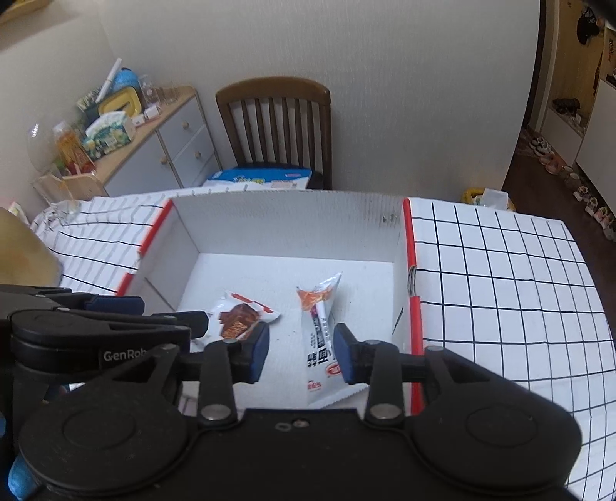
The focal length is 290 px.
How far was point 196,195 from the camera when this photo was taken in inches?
12.31

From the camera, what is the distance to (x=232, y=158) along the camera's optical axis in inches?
45.25

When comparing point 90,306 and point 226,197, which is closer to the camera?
point 90,306

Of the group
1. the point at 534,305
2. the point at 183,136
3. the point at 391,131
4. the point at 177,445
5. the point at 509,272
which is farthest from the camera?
the point at 391,131

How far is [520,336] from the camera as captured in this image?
0.261 meters

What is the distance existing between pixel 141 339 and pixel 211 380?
60mm

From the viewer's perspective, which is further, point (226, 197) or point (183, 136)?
point (183, 136)

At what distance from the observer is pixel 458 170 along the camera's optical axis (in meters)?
1.021

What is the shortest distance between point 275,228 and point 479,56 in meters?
0.947

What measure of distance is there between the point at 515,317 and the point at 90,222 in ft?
2.535

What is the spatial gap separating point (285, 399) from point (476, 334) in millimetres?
222

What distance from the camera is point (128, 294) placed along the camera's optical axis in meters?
0.251

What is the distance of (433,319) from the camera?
0.297 m

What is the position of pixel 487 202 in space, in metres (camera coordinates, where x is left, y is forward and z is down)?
(-0.753, 0.969, -0.241)

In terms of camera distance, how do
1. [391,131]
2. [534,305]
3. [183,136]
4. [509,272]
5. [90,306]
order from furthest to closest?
[391,131] → [183,136] → [509,272] → [534,305] → [90,306]

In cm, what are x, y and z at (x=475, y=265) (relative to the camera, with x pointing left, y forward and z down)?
(-23.0, 33.2, 0.4)

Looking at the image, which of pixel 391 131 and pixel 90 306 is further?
pixel 391 131

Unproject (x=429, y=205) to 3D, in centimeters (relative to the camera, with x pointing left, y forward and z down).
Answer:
(-19.6, 40.5, -8.8)

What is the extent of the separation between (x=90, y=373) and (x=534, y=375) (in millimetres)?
387

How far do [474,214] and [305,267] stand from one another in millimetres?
278

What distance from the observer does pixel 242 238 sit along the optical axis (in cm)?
35.7

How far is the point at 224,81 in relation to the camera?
0.876 metres

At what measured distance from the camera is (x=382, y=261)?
1.144 feet
